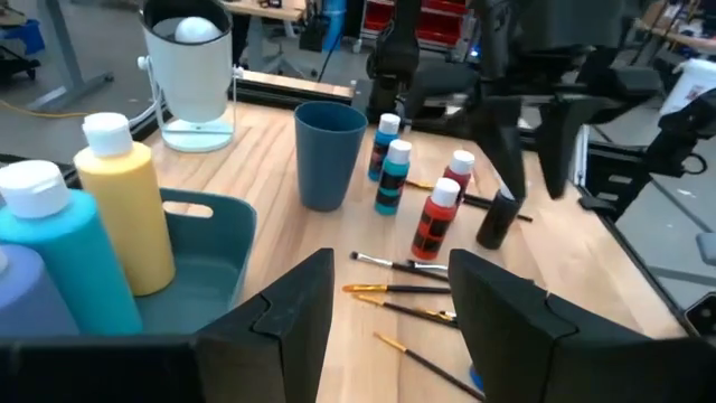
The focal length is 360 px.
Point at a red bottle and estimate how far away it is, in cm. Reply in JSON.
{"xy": [441, 207], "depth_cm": 38.5}
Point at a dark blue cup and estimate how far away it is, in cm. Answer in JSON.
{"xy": [329, 140], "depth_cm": 39.3}
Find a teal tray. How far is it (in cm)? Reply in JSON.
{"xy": [213, 240], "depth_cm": 36.0}
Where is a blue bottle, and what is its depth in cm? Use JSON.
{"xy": [396, 166], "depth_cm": 44.5}
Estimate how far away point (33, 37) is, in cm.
250.7
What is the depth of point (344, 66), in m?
3.595
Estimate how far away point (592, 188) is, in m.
0.753
